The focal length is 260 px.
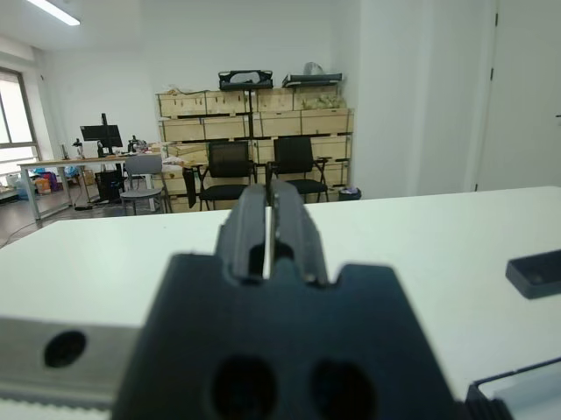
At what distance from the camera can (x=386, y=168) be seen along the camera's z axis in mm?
2508

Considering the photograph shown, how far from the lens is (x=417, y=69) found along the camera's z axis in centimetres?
224.0

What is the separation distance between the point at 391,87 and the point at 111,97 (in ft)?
11.49

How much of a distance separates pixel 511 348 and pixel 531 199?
65.6 cm

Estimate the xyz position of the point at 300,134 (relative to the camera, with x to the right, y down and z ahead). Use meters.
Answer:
(0.362, -0.799, 2.676)

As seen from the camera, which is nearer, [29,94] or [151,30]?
[151,30]

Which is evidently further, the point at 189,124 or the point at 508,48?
the point at 189,124

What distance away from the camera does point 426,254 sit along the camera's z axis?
1.320ft

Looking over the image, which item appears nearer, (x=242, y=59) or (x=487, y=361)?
(x=487, y=361)

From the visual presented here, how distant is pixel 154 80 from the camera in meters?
2.85

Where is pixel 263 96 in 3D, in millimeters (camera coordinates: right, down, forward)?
(-19, -1169, 2631)

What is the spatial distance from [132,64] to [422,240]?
13.494 feet

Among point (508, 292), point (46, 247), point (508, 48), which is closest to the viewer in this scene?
point (508, 292)

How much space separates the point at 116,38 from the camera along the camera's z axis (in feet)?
10.82

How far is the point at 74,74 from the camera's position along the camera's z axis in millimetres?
3501

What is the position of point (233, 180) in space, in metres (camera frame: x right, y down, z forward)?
(-0.317, -0.308, 2.594)

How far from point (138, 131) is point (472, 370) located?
13.664 ft

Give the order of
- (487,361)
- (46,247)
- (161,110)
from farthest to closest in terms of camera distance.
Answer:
(161,110) → (46,247) → (487,361)

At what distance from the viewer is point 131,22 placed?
3.19 m

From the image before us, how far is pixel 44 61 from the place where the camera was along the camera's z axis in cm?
348.4

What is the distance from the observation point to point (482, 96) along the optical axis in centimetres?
222.0

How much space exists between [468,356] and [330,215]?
424 mm

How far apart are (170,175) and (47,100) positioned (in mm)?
2764
